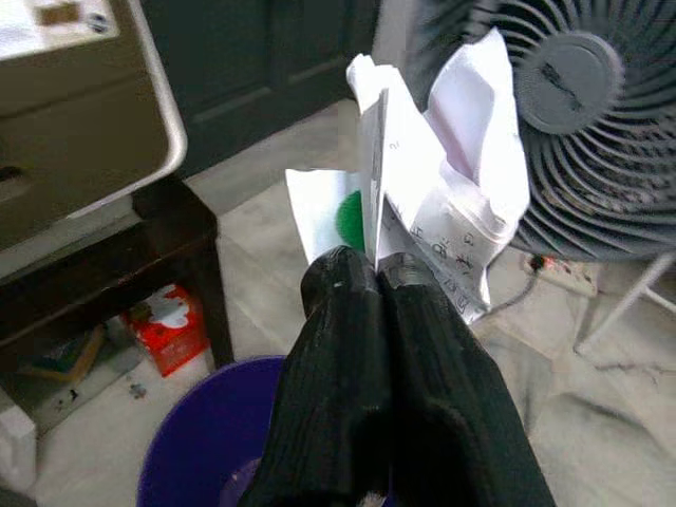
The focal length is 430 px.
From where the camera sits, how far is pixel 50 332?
41.2 cm

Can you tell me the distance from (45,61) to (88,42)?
0.106 ft

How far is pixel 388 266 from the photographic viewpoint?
10.0 cm

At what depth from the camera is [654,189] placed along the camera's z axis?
27.2cm

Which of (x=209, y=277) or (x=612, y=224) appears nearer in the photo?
(x=612, y=224)

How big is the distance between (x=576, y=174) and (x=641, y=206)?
0.045 meters

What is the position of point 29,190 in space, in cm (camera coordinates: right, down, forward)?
(-22.4, -4.6, 31.3)

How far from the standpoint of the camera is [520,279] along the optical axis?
1.041 metres

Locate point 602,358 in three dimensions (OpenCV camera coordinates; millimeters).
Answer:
(584, 232, 936)

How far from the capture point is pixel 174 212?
0.491 meters

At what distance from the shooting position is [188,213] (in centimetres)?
49.5

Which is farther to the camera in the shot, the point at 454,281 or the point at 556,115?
the point at 556,115

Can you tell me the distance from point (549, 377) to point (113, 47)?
93.9 cm

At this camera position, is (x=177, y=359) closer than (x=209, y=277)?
No

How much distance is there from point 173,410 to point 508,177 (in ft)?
1.547

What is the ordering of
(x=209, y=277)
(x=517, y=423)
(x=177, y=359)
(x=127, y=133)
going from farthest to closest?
(x=177, y=359) > (x=209, y=277) > (x=127, y=133) > (x=517, y=423)

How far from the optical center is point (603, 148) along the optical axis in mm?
279

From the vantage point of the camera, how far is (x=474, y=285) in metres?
0.121

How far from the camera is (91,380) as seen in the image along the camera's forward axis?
2.580ft

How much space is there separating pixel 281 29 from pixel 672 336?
1.177 m

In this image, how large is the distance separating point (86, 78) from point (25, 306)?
8.63 inches

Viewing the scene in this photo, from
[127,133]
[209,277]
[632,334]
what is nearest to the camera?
[127,133]

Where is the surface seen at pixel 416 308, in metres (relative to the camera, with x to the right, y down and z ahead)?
(0.013, 0.009, 0.072)
